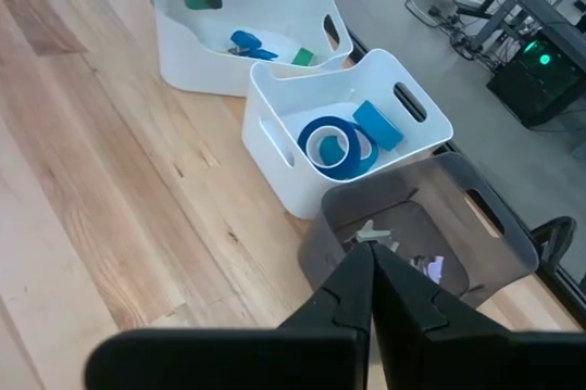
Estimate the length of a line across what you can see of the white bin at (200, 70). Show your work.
Actual size ≈ 19.6 cm
Edge pixels: (159, 47), (351, 47)
Size in the image = 351 - 159 = 192 px
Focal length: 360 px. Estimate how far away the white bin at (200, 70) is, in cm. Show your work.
Depth = focal length * actual size / size in the image = 360 * 19.6 / 192 = 36.8 cm
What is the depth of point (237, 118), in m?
0.375
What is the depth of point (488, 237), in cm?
37.0
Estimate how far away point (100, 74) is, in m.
0.335
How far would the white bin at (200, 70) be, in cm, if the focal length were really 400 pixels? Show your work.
Depth = focal length * actual size / size in the image = 400 * 19.6 / 192 = 40.8 cm
